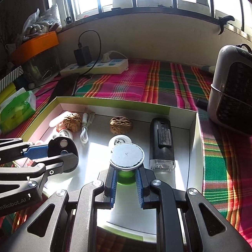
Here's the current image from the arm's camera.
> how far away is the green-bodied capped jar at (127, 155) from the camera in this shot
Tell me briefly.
Looks like 10.7 cm.
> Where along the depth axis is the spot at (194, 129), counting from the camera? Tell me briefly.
About 13.7 cm.
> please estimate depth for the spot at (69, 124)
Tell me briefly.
It's about 16.0 cm away.
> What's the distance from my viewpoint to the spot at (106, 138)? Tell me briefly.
That's 16.4 cm.
